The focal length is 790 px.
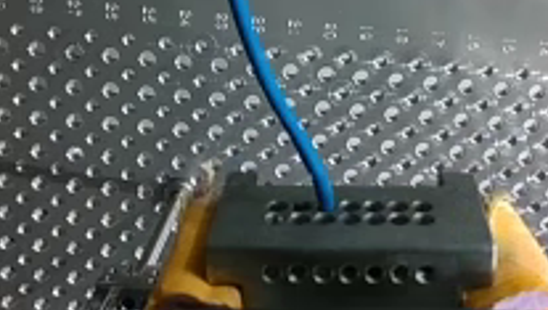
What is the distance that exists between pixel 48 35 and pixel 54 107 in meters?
0.041

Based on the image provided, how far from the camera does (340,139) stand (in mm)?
457

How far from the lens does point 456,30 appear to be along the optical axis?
16.95 inches

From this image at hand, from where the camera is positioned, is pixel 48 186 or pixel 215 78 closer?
pixel 215 78

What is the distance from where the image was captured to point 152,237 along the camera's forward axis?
0.471m

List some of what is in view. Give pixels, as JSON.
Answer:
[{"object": "grey block connector", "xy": [348, 242]}]

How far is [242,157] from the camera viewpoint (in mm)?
465

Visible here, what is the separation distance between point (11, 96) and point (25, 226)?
0.080m

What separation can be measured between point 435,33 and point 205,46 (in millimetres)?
128

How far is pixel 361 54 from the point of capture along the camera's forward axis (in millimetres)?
439

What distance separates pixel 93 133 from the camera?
46.6 cm

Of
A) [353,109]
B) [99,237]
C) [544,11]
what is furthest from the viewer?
[99,237]

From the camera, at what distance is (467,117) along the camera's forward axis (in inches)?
17.76

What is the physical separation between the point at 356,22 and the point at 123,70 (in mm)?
133

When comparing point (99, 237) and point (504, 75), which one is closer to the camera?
point (504, 75)

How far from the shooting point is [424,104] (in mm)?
447

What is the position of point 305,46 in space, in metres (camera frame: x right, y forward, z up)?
(0.018, 0.440, 0.060)

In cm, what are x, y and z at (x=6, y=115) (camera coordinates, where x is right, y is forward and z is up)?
(-15.1, 46.6, 2.3)
